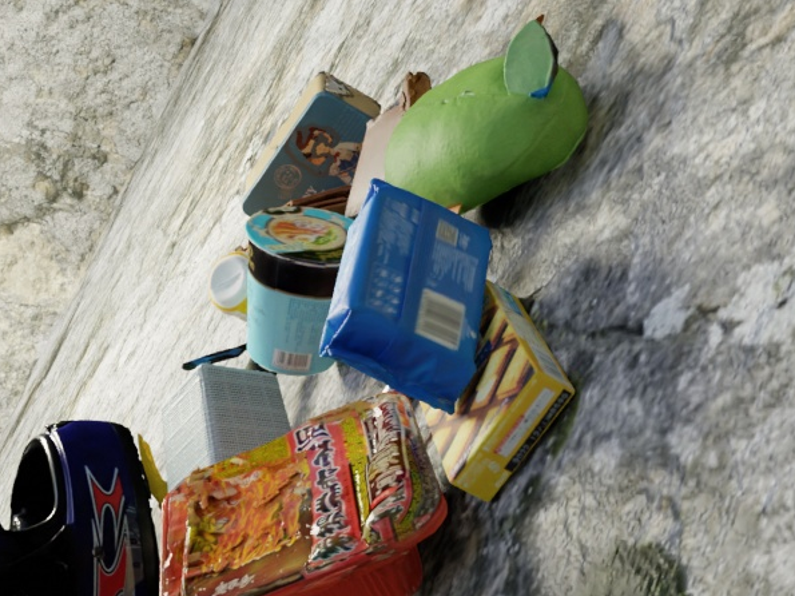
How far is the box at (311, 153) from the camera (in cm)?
130.4
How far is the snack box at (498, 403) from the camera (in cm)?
76.1
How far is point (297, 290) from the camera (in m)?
0.99
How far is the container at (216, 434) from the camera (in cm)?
101.5
